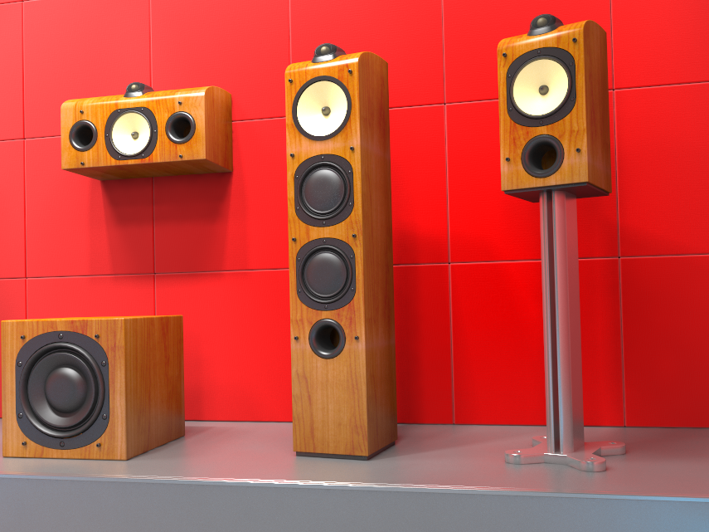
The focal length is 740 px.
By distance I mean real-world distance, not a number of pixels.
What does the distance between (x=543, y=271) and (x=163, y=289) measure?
132cm

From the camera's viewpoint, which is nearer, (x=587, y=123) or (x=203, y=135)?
(x=587, y=123)

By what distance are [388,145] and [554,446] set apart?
886 millimetres

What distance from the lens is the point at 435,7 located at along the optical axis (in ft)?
7.68

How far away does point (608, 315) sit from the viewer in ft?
7.20

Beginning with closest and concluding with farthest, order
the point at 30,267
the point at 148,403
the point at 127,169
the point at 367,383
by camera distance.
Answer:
the point at 367,383 < the point at 148,403 < the point at 127,169 < the point at 30,267

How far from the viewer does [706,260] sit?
215 centimetres

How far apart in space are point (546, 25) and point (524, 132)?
25 cm

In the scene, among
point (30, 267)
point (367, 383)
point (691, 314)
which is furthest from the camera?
point (30, 267)

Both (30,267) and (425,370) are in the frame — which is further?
(30,267)

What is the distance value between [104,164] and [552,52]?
1382 millimetres

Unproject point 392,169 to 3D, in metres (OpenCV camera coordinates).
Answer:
(0.12, -0.30, 2.35)

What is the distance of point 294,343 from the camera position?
186 centimetres

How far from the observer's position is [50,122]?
8.55 feet

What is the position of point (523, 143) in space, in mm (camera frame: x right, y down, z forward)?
(397, -288, 1744)

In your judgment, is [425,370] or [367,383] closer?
[367,383]

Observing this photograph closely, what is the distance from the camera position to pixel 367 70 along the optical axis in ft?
6.18

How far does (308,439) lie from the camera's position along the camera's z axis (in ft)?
6.02

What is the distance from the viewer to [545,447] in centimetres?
179

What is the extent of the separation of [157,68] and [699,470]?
80.2 inches

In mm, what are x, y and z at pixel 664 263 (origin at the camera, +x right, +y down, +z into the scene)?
(905, -7, 2171)

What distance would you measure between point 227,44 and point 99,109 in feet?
1.59

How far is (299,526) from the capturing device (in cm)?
155
